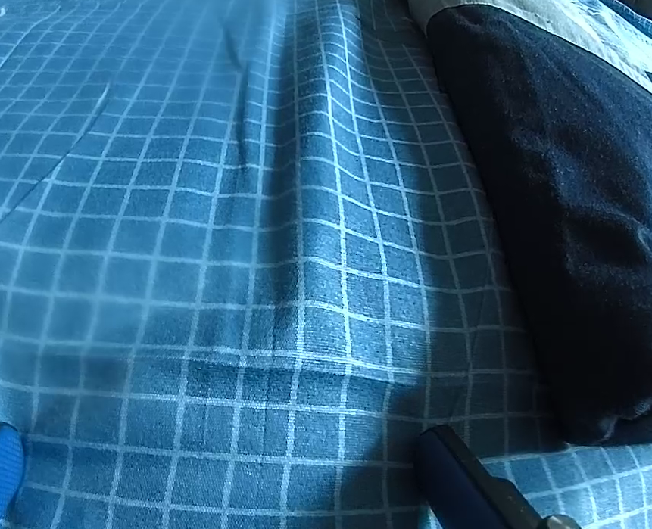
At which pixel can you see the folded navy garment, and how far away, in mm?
(619, 216), 132 mm

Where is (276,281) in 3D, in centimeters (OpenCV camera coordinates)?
(-1.4, 0.5, 13.5)

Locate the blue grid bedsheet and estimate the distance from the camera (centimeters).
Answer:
(150, 133), 16.3 centimeters

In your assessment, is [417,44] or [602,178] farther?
[417,44]

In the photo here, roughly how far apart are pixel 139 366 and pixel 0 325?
0.150ft

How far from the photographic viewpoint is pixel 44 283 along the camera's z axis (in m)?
0.121

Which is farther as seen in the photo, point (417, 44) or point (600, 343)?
point (417, 44)

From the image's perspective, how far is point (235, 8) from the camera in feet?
0.812

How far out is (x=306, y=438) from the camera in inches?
4.43

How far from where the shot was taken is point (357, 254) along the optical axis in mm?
146

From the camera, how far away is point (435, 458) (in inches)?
4.06

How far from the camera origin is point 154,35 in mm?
211

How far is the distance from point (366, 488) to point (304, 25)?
237mm

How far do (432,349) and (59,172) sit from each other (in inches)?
5.49

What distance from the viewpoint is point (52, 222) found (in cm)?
13.2

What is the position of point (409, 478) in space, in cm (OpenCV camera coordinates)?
(2.4, 5.5, 11.3)

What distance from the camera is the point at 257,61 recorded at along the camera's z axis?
0.681 ft

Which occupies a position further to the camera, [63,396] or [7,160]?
[7,160]

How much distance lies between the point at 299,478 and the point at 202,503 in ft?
0.081
